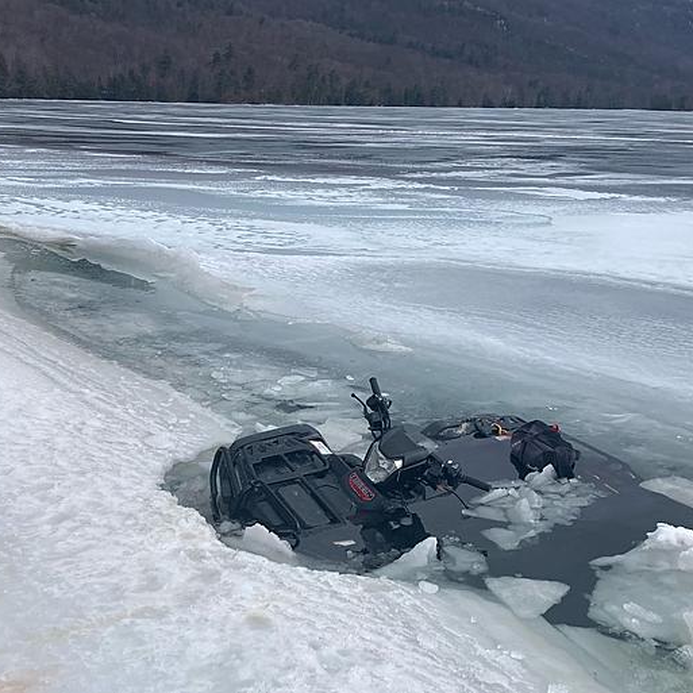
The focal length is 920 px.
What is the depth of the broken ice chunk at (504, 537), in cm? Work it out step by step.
Edge pixels: (483, 535), (535, 531)
Actual size ≈ 23.8 cm
Apparent size = sqrt((535 - 483)^2 + (535 - 531)^2) = 52 px
Depth = focal length * actual size / apparent size = 920 * 23.8 / 52 = 421.1 cm
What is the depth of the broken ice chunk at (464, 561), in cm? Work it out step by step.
Edge pixels: (440, 558), (487, 564)
Actual size ≈ 20.4 cm
Apparent size = sqrt((487 - 440)^2 + (564 - 558)^2) = 47 px
Depth = focal length * actual size / apparent size = 920 * 20.4 / 47 = 399.3 cm
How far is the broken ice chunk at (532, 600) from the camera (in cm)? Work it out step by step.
Edge pixels: (484, 580), (568, 590)
Actual size ≈ 34.6 cm
Apparent size = sqrt((568 - 484)^2 + (590 - 580)^2) = 85 px
Depth = focal length * actual size / apparent size = 920 * 34.6 / 85 = 374.5 cm
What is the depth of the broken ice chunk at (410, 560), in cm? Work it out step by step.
Edge pixels: (374, 575), (436, 538)
Actual size ≈ 30.6 cm
Apparent size = sqrt((436 - 374)^2 + (575 - 538)^2) = 72 px
Depth = focal length * actual size / apparent size = 920 * 30.6 / 72 = 391.0 cm
